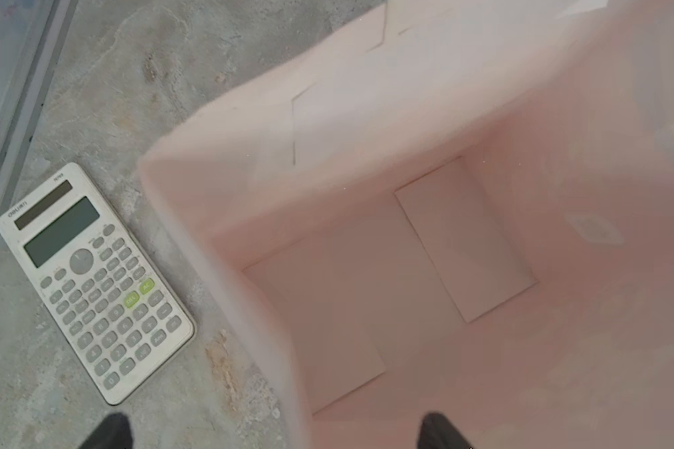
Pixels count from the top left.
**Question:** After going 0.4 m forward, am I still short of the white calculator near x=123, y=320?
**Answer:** Nope.

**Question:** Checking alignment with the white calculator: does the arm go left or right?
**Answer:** For the white calculator, it's left.

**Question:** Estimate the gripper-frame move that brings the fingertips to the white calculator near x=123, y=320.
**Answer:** You'd move 0.113 m left, 0.149 m down and 0.194 m forward.

